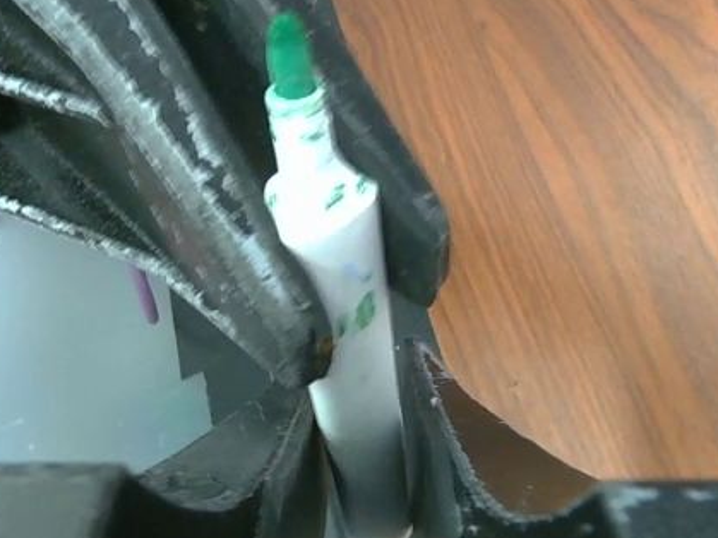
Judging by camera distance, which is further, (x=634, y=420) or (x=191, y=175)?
(x=634, y=420)

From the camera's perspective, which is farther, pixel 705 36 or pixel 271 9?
pixel 705 36

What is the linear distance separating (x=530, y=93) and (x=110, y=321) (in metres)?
0.310

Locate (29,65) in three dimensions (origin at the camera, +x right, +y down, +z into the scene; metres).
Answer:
(-0.040, -0.025, 0.083)

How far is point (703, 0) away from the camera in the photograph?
0.320 m

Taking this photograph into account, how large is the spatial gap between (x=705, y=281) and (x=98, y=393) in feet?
1.217

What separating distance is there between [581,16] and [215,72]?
31.1 cm

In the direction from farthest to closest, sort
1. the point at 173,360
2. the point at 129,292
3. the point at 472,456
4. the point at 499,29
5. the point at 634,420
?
1. the point at 129,292
2. the point at 173,360
3. the point at 499,29
4. the point at 634,420
5. the point at 472,456

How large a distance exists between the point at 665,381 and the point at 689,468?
0.120ft

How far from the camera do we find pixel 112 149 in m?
0.087

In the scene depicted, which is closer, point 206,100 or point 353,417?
point 206,100

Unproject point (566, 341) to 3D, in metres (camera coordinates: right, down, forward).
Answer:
(0.096, 0.034, 0.311)

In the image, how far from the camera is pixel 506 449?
0.290 ft

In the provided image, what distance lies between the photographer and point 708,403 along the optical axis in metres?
0.275

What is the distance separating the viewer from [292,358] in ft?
0.244

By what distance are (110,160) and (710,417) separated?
10.49 inches

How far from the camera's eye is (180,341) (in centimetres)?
42.5

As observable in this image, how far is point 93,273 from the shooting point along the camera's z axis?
1.590 ft

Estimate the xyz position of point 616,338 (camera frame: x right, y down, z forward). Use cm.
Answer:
(11.6, 3.1, 30.0)

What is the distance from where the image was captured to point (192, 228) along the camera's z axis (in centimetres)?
7.2

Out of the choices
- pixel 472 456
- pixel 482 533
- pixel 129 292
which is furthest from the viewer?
pixel 129 292

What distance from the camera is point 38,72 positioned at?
3.21 inches

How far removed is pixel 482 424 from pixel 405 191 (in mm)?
40
